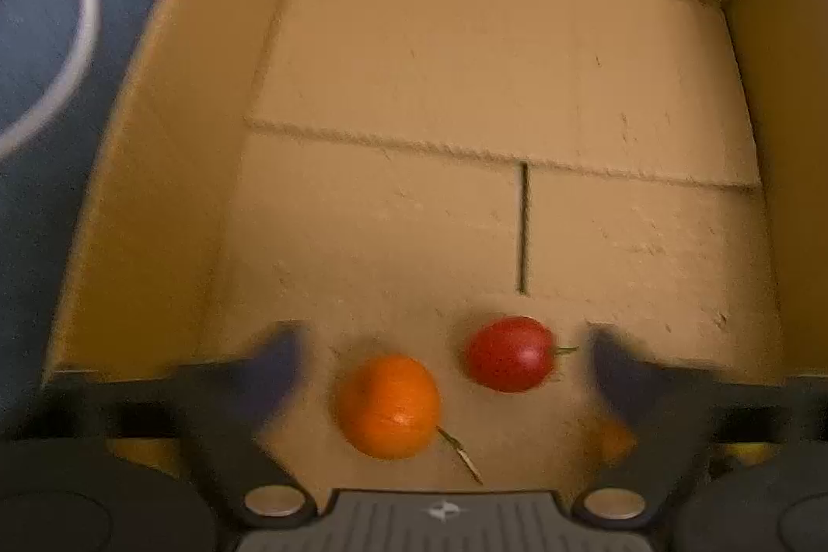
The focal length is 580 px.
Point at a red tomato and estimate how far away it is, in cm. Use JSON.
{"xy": [509, 355], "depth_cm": 21.2}
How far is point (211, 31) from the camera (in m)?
0.207
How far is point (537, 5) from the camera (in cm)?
31.2
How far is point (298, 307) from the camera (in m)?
0.235
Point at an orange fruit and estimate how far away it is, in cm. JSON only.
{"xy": [388, 405], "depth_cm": 19.4}
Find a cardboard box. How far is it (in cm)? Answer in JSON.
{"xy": [453, 68], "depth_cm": 28.9}
